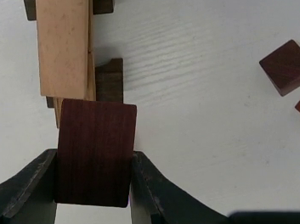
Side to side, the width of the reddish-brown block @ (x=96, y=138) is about 31mm.
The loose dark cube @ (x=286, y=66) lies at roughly 255mm from the camera.
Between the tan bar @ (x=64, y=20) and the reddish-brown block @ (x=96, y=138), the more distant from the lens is the tan bar.
